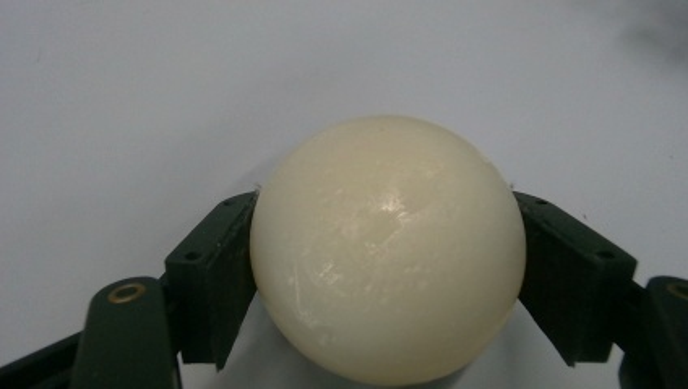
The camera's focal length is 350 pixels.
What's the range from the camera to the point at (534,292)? Roughly 3.2 inches.
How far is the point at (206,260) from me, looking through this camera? Roughly 2.6 inches.
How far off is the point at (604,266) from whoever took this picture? Roughly 2.5 inches.
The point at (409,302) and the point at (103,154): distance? Roughly 4.8 inches.
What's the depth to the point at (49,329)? Roughly 4.0 inches.
